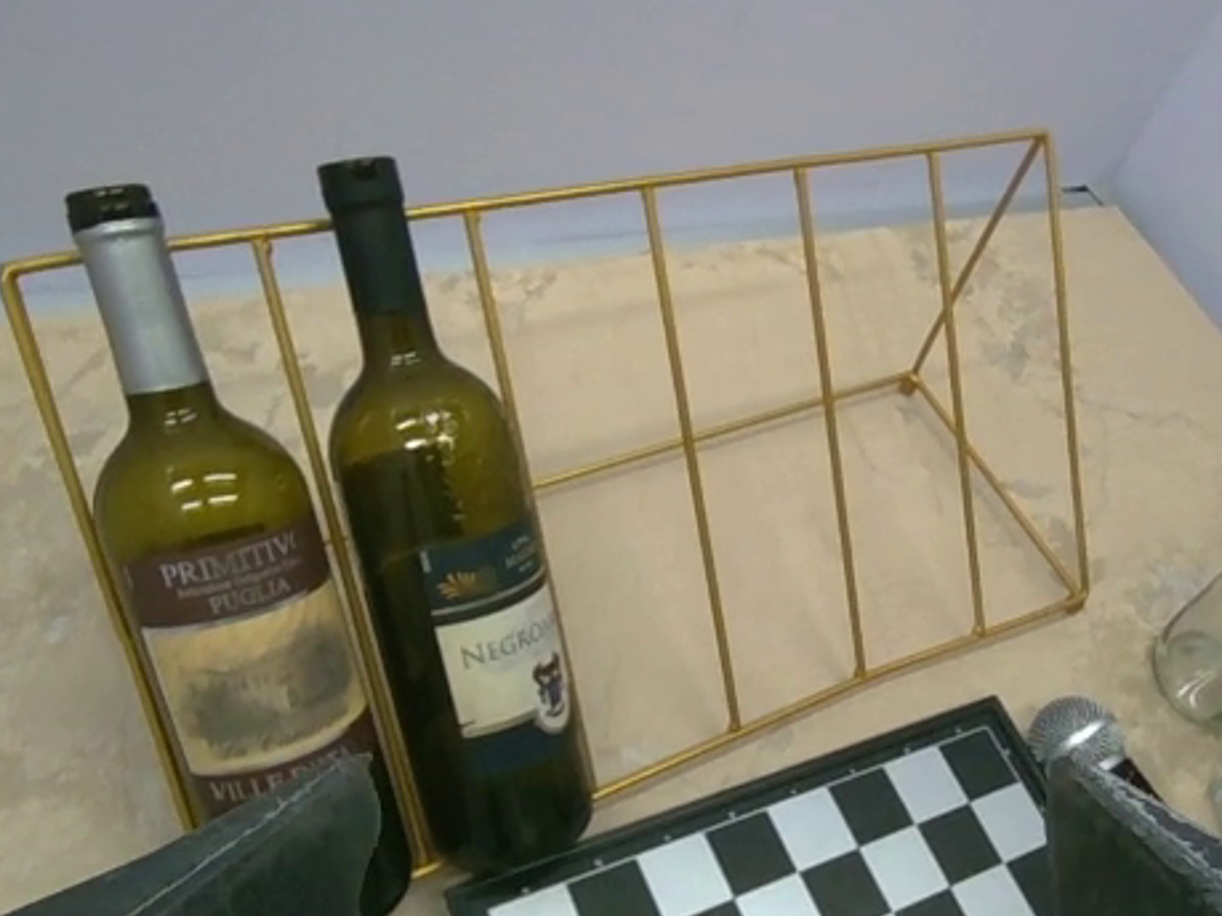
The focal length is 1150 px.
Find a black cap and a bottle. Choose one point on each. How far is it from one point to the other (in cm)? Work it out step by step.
Black cap: at (99, 206), depth: about 37.6 cm
Bottle: at (427, 467), depth: about 43.5 cm
Offset across the image: about 12.2 cm
Depth offset = 43.5 - 37.6 = 5.9 cm
Total distance = sqrt(offset across the image^2 + depth offset^2) = sqrt(12.2^2 + 5.9^2) = 13.6 cm
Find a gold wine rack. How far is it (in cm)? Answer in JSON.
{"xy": [906, 382], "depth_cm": 79.8}
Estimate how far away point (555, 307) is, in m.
0.747
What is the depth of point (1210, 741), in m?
0.699
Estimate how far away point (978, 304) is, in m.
0.876
